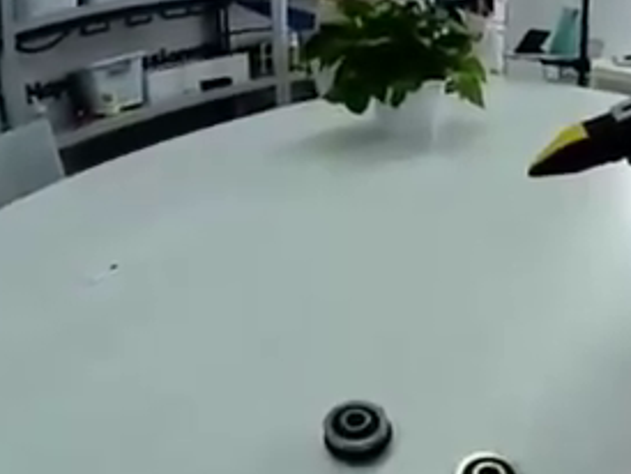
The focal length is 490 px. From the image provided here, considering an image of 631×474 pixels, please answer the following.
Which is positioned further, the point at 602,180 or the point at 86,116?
the point at 86,116

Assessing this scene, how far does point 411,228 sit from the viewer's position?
59.0 cm

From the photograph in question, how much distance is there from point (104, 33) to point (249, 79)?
927 mm

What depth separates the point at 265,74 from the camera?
280.4 cm

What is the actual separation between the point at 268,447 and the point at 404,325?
0.546 ft

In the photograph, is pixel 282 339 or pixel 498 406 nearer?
pixel 498 406

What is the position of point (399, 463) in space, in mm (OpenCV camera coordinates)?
(48, 142, 280)

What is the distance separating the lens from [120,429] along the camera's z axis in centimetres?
33.9

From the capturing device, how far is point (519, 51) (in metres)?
1.996

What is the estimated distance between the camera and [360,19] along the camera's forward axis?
928 millimetres

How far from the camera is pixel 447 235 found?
56.0cm

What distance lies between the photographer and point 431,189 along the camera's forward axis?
70.4cm

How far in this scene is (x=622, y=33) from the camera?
4.052m

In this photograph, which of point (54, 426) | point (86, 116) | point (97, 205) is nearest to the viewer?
point (54, 426)

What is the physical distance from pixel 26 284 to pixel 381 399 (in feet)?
1.733

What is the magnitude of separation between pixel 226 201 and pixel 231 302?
0.296 m

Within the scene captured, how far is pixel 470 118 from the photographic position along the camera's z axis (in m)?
1.127

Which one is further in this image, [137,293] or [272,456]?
[137,293]

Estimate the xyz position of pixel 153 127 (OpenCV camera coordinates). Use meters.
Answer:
(-0.953, -0.626, 2.658)

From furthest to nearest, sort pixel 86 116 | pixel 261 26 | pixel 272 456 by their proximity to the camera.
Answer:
1. pixel 261 26
2. pixel 86 116
3. pixel 272 456

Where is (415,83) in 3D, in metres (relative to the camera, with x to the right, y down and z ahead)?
(0.177, -0.293, 0.881)

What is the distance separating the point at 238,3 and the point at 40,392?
2892mm

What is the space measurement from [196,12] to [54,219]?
238.6 centimetres
